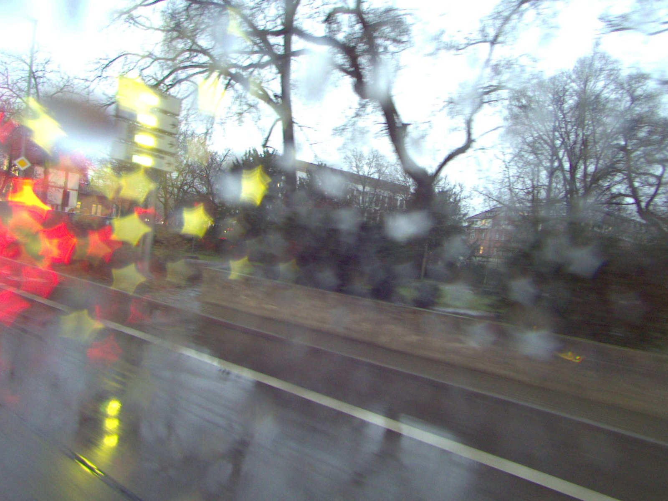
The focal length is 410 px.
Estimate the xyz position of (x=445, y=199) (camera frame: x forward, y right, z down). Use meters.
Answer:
(44.48, 12.04, -5.28)

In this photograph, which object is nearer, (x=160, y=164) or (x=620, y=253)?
(x=620, y=253)

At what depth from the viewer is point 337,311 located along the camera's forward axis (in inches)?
304

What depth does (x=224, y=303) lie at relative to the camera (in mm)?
9392

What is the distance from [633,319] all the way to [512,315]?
1.99 metres

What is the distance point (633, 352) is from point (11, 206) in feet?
65.4

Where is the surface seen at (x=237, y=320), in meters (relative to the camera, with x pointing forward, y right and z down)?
(8.71, -2.03, 1.41)

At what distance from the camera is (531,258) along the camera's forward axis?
24.8 ft

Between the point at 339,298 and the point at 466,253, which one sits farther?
the point at 466,253

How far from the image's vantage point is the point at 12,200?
16095 millimetres

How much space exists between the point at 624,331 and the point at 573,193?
15.8 meters

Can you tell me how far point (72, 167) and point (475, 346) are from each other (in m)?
11.0

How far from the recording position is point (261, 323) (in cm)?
855

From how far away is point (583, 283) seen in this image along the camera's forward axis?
6.83 meters

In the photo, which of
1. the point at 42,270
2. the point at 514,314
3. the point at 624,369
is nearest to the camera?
the point at 624,369

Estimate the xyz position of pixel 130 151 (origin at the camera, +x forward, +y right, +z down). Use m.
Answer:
(11.69, -5.68, -2.65)

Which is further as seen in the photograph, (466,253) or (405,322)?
(466,253)

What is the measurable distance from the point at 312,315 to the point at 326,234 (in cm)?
209

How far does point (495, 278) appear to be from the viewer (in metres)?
7.90

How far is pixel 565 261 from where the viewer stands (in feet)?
23.3

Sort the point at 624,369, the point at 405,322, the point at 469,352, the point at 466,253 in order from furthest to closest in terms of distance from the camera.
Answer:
1. the point at 466,253
2. the point at 405,322
3. the point at 469,352
4. the point at 624,369

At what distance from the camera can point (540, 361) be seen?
231 inches

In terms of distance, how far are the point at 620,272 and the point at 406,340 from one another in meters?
3.66
